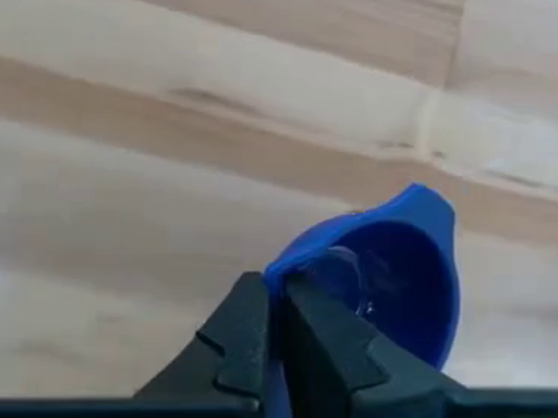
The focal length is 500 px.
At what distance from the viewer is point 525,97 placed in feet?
0.59

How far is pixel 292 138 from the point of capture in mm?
158

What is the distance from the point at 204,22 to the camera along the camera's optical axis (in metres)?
0.15

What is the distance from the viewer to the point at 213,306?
0.15 meters

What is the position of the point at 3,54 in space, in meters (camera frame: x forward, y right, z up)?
(0.134, -0.079, 0.044)

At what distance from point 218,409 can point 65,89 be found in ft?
0.42

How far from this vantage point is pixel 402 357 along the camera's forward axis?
0.230 feet

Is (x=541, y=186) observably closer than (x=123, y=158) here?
No

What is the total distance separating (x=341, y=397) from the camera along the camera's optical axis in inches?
2.50

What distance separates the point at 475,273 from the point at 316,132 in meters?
0.07

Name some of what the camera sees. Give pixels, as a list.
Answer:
- bowl (331, 276)
- dark blue measuring cup (393, 268)

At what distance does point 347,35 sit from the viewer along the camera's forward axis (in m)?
0.16

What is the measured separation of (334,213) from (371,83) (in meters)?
0.04

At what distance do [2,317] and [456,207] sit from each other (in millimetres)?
149

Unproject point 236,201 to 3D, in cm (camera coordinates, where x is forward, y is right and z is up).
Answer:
(15.4, -1.4, 0.2)

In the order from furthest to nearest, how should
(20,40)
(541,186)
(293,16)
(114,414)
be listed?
1. (541,186)
2. (293,16)
3. (20,40)
4. (114,414)

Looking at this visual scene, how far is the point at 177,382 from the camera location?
59 millimetres

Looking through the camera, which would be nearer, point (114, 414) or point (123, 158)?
point (114, 414)
